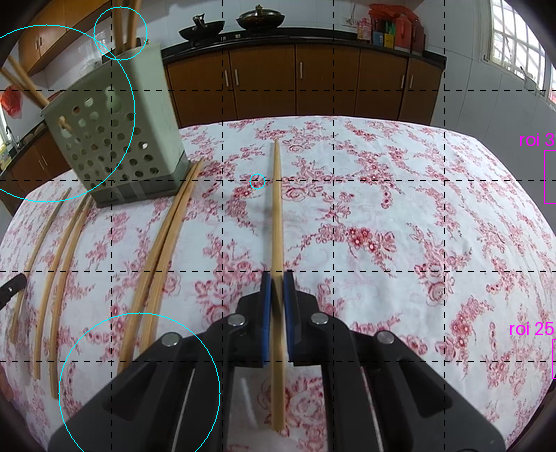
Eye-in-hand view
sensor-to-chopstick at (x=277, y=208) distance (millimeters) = 171
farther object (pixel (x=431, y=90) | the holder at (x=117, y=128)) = pixel (x=431, y=90)
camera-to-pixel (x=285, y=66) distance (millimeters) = 1001
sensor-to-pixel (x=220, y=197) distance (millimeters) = 186
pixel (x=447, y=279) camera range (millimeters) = 121
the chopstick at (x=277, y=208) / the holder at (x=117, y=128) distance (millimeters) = 156
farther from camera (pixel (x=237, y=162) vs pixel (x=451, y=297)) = pixel (x=237, y=162)
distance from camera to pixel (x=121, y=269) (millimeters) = 138
